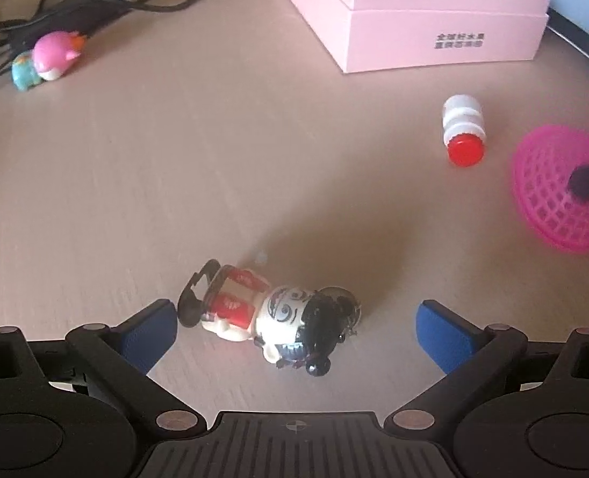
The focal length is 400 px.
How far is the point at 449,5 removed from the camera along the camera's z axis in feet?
0.792

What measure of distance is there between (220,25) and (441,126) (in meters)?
0.216

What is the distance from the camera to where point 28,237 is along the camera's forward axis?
197 mm

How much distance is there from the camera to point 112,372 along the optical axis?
0.076m

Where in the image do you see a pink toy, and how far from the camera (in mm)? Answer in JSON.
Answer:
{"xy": [54, 53], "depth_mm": 265}

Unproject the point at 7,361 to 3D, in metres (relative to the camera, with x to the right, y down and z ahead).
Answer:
(-0.068, 0.031, 0.076)

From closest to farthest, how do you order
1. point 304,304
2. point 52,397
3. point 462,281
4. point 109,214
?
1. point 52,397
2. point 304,304
3. point 462,281
4. point 109,214

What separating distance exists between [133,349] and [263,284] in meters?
0.060

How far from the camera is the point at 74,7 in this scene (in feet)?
0.964

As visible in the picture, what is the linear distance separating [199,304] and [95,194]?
119 mm

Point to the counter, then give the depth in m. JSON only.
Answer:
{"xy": [186, 174], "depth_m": 0.222}

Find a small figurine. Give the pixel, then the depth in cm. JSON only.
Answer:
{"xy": [272, 319], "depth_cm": 13.9}

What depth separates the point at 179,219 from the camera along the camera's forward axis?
20.5 cm

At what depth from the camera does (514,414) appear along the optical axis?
6.1 cm

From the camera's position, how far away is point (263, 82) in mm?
270

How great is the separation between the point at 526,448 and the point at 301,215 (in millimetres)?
166

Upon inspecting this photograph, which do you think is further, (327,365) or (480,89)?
(480,89)

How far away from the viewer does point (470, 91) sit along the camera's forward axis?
271 mm

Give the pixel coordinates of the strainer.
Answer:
(556,188)

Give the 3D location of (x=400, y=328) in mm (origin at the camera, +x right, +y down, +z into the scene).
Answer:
(47, 40, 173)

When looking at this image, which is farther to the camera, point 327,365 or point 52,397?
point 327,365
